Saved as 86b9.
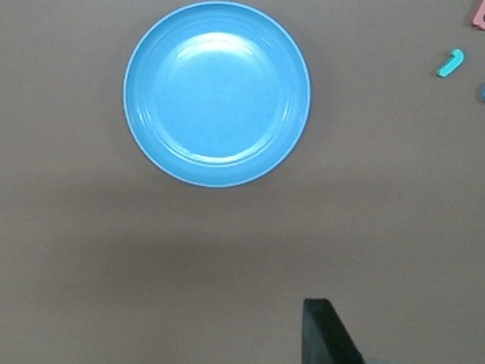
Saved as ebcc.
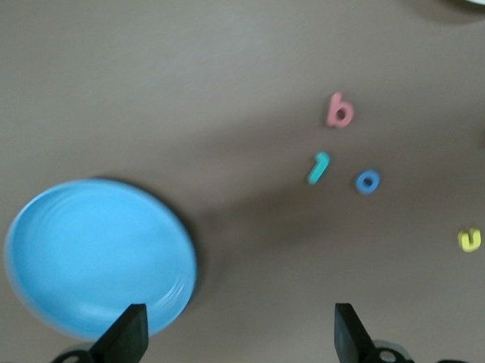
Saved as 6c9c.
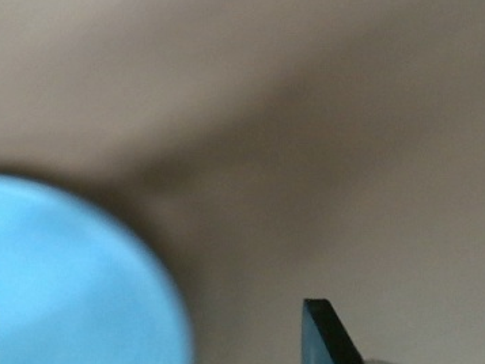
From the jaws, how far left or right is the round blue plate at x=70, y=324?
left 4.9 cm

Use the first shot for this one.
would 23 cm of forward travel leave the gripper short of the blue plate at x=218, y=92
yes

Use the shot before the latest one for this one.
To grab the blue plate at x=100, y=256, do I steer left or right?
left

